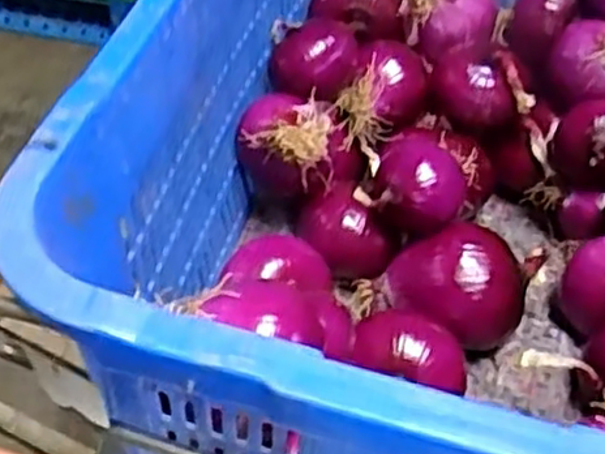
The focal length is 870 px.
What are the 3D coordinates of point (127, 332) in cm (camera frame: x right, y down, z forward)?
(-7.0, 4.2, 35.7)

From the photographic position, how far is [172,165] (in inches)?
22.15

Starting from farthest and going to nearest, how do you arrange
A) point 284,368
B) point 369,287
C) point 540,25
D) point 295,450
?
point 540,25, point 369,287, point 295,450, point 284,368

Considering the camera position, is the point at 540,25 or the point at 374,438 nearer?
the point at 374,438

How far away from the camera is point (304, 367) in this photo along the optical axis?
1.143 ft

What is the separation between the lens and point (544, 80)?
0.730m

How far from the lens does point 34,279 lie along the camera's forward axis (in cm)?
36.6

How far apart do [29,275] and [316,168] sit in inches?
12.72

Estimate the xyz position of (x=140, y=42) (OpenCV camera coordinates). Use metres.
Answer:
(-0.087, -0.099, 0.474)

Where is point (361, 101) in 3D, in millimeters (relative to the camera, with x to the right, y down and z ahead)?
(48, -101, 701)

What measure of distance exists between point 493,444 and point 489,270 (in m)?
0.287

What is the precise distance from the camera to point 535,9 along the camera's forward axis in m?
0.756

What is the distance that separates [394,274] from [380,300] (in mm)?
23

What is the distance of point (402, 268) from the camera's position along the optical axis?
25.84 inches

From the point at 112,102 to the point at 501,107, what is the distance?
378 millimetres

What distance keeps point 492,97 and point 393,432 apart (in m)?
0.433

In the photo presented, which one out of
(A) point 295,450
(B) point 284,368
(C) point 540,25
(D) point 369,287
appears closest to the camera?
(B) point 284,368

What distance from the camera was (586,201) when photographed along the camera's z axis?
702 mm

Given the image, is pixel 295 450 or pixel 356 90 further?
pixel 356 90

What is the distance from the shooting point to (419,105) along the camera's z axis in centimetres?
72.6

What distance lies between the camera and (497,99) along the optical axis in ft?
2.345

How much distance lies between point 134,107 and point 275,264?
21.9 cm
